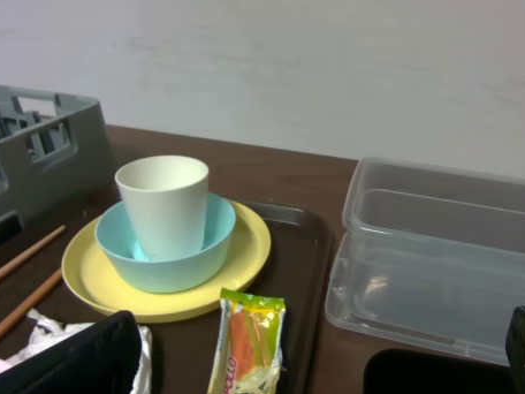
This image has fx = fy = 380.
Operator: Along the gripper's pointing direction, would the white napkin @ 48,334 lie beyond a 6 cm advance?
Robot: Yes.
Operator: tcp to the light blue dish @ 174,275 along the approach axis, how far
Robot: 18 cm.
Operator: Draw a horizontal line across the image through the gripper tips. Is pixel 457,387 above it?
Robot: No.
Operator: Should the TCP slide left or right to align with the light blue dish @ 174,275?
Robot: Left.
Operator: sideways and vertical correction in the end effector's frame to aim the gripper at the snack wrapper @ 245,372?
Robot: 5 cm left and 13 cm down.
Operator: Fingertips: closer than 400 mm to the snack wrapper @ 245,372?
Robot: Yes.
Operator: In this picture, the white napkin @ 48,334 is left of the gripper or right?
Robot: Left.
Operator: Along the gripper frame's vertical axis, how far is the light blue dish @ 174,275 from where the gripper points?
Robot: 11 cm down.
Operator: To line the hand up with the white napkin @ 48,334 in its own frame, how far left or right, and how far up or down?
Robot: 19 cm left and 12 cm down.
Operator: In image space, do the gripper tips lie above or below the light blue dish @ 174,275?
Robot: Below.
